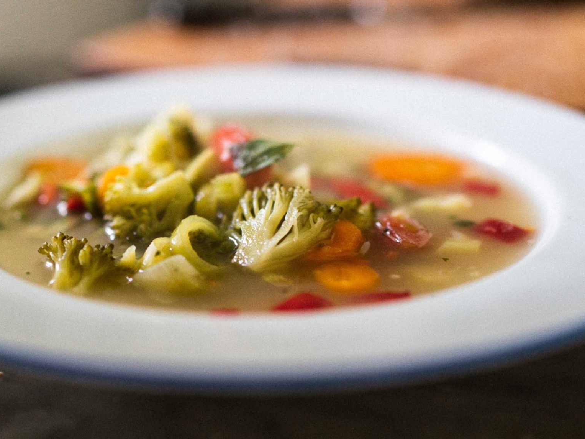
> camera to the sliced carrot near (417, 168) longer than camera to the broccoli floret near (279, 226)? True or false?
True.
> I want to know how far the red tomato piece near (351, 190) is from the broccoli floret near (279, 226). Reply in plain English.
6.1 centimeters or so.
> Is the camera more than 80 centimeters away from the red tomato piece near (351, 190)? True or false?
False.
> What depth would a depth sensor at the camera report for the spot at (230, 250)? Reply in plain English.
Around 31.5 centimeters.
> If I'm looking through this camera, how far away is the spot at (255, 281)? Reply in plain English.
It's roughly 30.3 centimeters from the lens.
